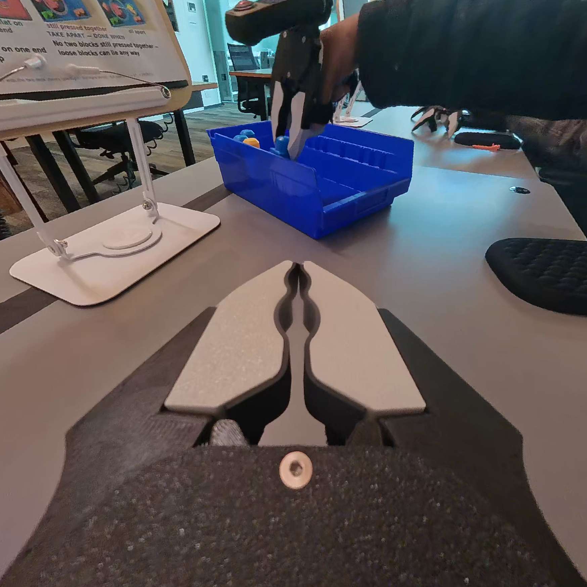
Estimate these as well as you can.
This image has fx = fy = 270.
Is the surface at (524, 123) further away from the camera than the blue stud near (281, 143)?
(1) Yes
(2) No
(1)
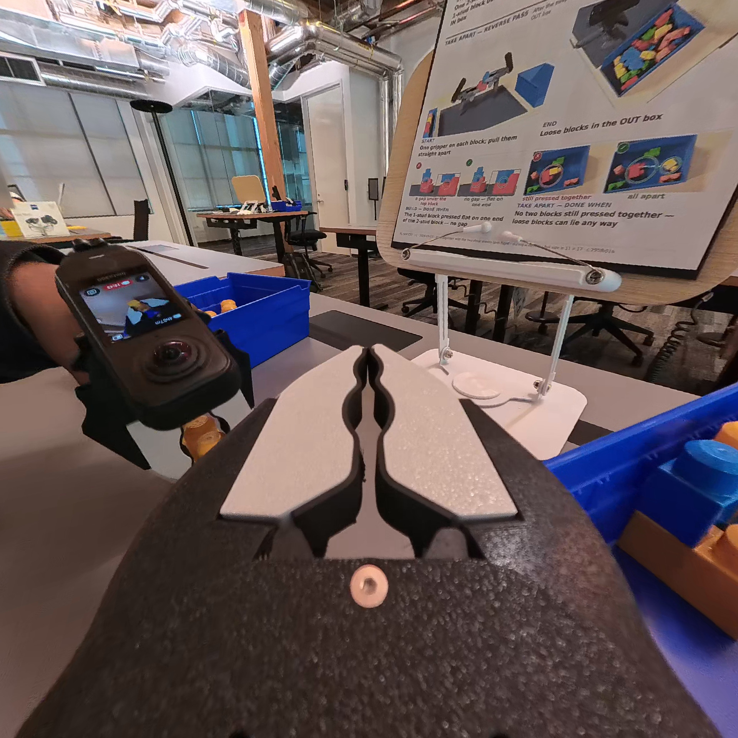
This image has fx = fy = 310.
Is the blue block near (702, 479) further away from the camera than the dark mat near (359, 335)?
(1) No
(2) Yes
(1)
